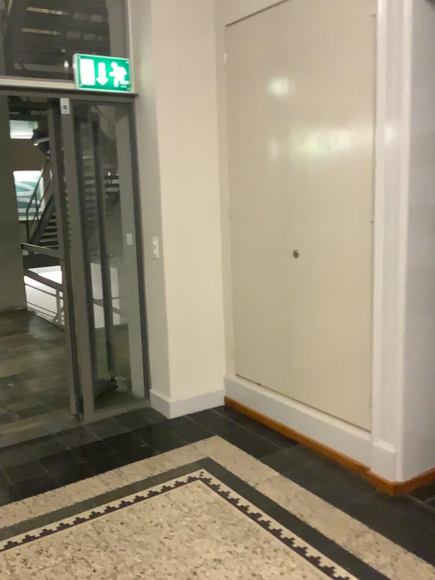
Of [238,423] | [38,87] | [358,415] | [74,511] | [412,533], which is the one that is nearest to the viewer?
[412,533]

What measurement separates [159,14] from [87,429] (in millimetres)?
2650

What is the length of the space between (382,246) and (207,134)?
1.56m

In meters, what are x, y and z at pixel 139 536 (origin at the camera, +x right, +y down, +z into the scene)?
(-0.35, 1.09, 2.59)

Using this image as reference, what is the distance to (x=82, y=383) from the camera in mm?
3888

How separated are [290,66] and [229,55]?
1.95ft

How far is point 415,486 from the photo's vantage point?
294 centimetres

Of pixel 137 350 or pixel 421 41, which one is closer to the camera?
pixel 421 41

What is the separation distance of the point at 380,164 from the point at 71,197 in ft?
6.76

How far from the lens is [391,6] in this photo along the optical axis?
2.55 metres

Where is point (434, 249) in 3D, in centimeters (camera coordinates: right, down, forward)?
(101, -19, 272)

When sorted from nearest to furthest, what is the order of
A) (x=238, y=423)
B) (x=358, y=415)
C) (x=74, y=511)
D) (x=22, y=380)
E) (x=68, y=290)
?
1. (x=74, y=511)
2. (x=358, y=415)
3. (x=238, y=423)
4. (x=68, y=290)
5. (x=22, y=380)

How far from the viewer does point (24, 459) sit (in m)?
3.31

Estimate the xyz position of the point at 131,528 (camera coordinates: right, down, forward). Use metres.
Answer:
(-0.39, 1.08, 2.65)

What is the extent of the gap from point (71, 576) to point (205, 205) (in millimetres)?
2356

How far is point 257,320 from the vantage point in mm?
3739

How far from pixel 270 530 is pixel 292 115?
84.2 inches

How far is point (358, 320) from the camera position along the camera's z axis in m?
3.04

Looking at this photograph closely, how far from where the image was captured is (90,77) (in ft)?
11.5

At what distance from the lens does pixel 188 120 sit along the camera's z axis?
12.0ft

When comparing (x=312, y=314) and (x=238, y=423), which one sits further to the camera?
(x=238, y=423)

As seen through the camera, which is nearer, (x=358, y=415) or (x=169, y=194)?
(x=358, y=415)

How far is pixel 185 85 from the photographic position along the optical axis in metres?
3.60
